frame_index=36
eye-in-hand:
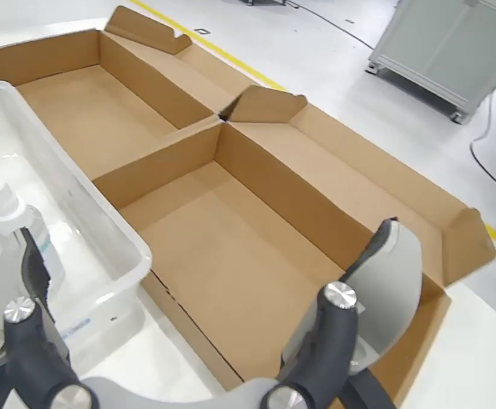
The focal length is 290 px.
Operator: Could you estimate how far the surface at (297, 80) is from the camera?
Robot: 216.8 cm
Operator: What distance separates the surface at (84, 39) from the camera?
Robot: 47.0 cm
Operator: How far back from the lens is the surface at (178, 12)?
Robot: 249.7 cm
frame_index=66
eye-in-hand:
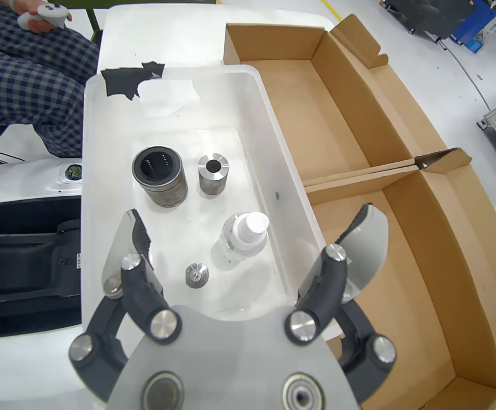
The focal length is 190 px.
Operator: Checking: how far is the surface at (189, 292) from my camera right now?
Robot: 21.7 cm
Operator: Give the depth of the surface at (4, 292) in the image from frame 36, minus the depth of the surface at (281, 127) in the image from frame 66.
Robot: -24.7 cm
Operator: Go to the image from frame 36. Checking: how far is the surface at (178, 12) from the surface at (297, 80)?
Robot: 131.1 cm
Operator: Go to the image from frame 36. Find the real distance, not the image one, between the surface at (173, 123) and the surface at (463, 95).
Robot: 259.8 cm
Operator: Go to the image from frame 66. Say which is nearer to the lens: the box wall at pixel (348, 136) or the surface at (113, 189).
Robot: The surface at (113, 189)
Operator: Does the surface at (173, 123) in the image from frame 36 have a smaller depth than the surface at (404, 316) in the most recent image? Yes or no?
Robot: No
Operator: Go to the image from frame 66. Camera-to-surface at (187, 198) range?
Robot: 25.6 cm
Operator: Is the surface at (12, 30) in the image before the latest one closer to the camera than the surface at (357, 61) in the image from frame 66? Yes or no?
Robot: No
